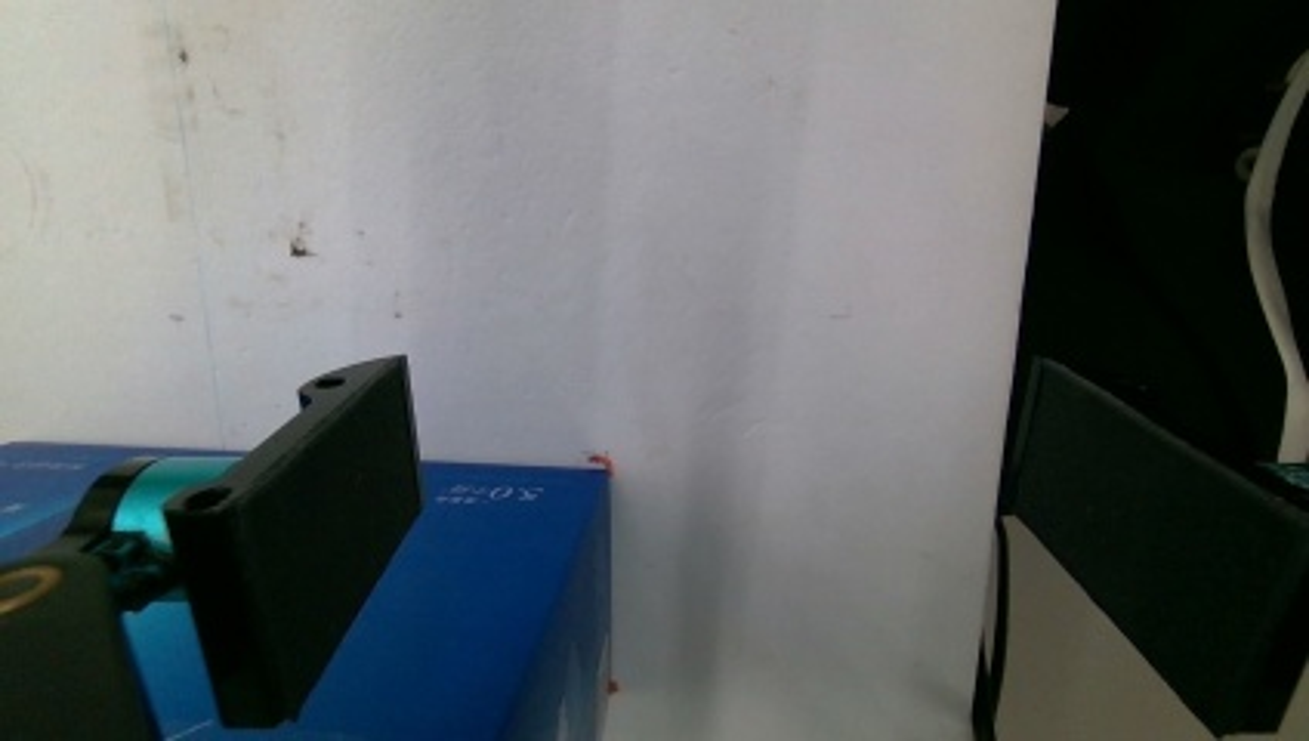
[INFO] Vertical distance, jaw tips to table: 5.1 inches
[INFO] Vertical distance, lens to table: 9.4 inches
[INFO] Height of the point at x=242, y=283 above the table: 0.0 inches
